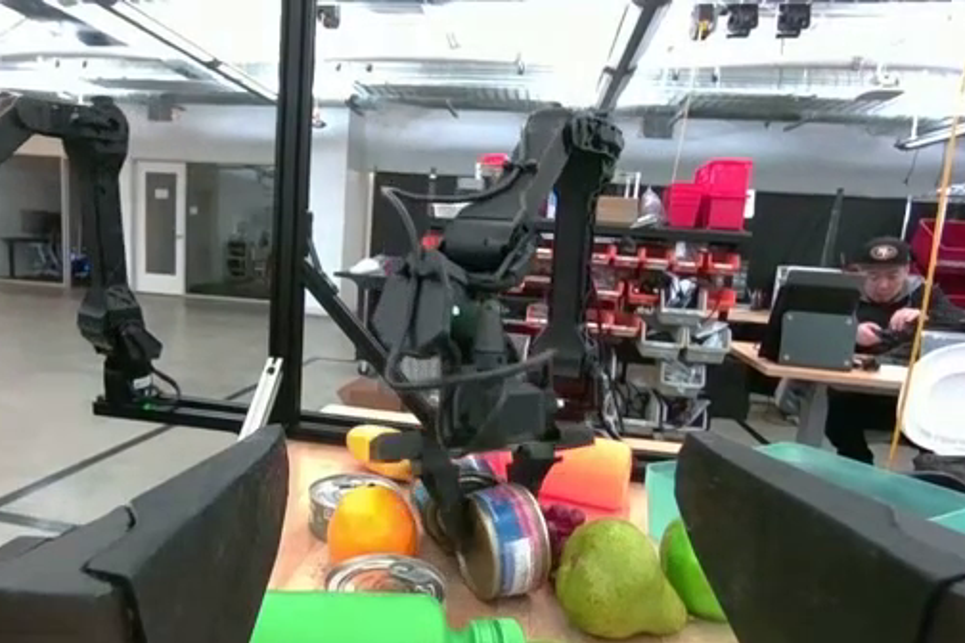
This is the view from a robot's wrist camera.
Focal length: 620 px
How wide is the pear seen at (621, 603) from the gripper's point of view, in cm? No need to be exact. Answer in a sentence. The width across the pear seen at (621, 603) works out to 7 centimeters.
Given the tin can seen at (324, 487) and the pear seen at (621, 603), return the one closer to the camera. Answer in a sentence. Between the tin can seen at (324, 487) and the pear seen at (621, 603), the one more in the foreground is the pear.
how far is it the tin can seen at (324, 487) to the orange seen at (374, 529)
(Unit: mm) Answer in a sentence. The vector from the tin can seen at (324, 487) to the orange seen at (374, 529) has a length of 121 millimeters.
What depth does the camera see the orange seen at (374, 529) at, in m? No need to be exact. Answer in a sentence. Looking through the camera, the orange seen at (374, 529) is about 0.47 meters away.
